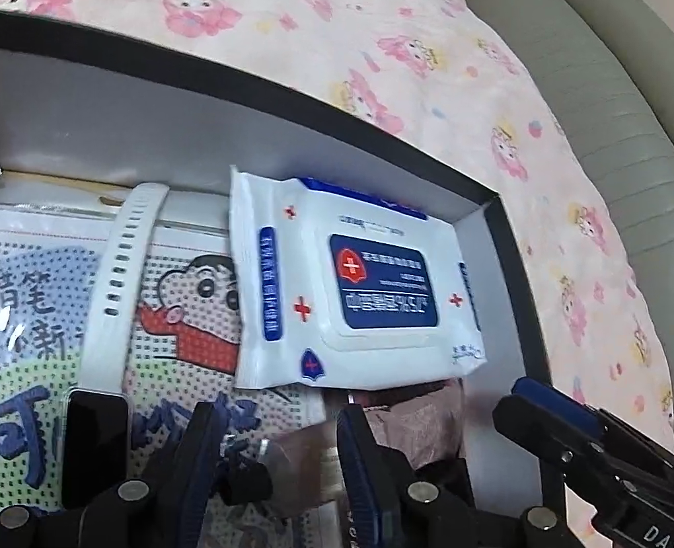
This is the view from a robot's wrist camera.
> The spot at pixel (x=297, y=314) and the spot at pixel (x=493, y=78): how much farther off is the second one, in centimeters?
Estimated 36.2 cm.
> Let me check the distance from the spot at pixel (x=183, y=122) to the spot at pixel (x=311, y=84). Use centimeters.
Around 21.5 cm.
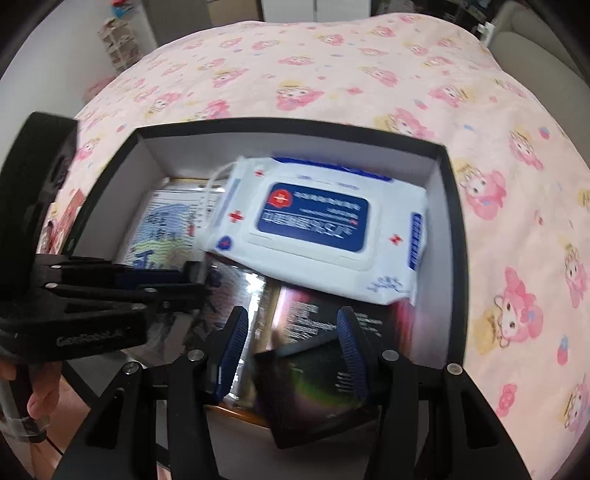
> The spot at pixel (x=266, y=86) and the spot at pixel (x=202, y=68): how much farther off is the second one, in centimeters?
Estimated 8.5 cm.
> Let me check the distance from the spot at pixel (x=320, y=206) to the spot at pixel (x=457, y=216). Use centimeters.
Around 9.2 cm.
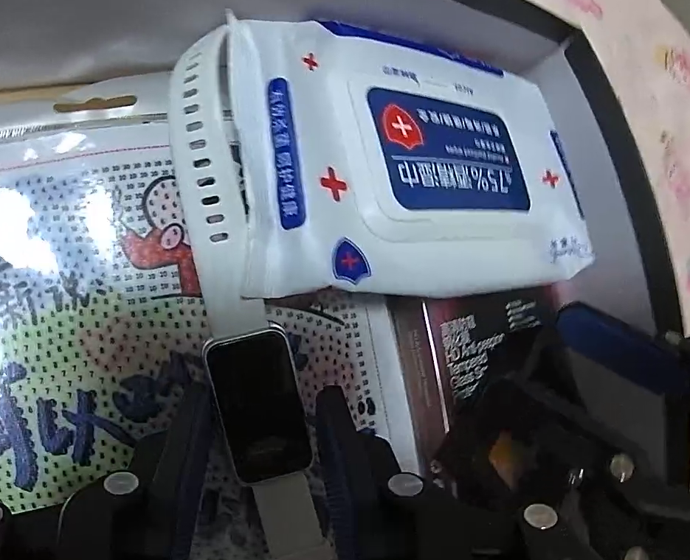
> The spot at pixel (x=249, y=300) and the spot at pixel (x=600, y=141): how much farther off is the second one, in centimeters?
Estimated 7.4 cm.
> Let me check the distance from the spot at pixel (x=54, y=199) to the spot at pixel (x=104, y=304). Use centimeters.
Around 3.7 cm.
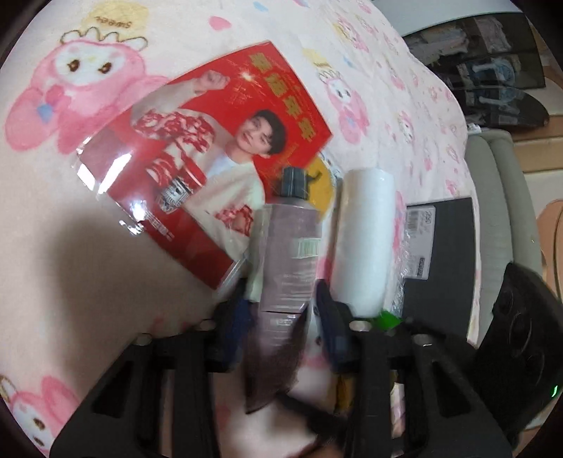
> The spot at pixel (x=263, y=239) and the spot at pixel (x=296, y=137): how much farther off is the second one, in centimeters?
Estimated 2.8 cm.
> Let me check the distance from the spot at pixel (x=296, y=137) to the spot at pixel (x=315, y=384). Use centimeters.
Around 17.5 cm.
